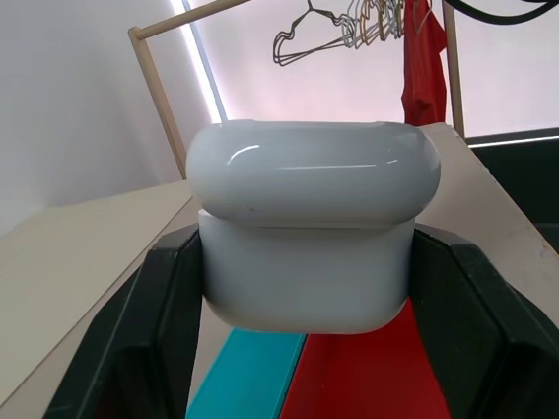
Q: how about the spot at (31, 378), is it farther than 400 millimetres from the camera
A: no
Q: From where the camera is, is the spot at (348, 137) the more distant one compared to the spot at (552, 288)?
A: no
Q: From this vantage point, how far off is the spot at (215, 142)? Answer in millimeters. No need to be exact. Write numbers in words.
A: seventy-seven millimetres
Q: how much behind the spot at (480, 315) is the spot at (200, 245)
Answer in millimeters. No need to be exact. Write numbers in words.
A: twenty-six millimetres
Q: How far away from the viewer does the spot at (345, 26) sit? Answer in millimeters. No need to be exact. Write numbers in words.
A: one thousand one hundred thirty-six millimetres
